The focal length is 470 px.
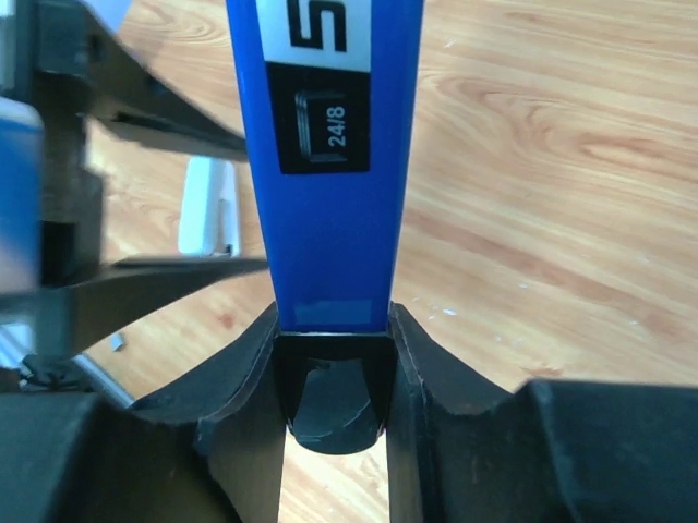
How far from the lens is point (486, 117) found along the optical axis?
0.360 metres

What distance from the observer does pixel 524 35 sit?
0.361 m

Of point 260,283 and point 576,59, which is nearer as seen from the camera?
point 576,59

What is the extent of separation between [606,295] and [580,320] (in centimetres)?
2.3

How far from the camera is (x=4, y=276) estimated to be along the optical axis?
119 millimetres

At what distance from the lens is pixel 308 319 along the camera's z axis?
0.378ft

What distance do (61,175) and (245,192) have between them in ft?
0.973

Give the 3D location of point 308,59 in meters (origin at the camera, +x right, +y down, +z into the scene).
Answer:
(-0.007, -0.033, 0.076)

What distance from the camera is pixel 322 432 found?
0.130m

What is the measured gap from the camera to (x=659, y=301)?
0.964 feet

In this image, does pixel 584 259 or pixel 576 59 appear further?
pixel 576 59

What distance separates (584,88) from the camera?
33.6 centimetres

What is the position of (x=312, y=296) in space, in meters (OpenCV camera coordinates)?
(-0.009, 0.008, 0.111)

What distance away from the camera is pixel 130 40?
21.85 inches

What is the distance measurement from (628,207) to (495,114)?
0.115m

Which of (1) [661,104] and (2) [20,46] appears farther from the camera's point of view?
(1) [661,104]
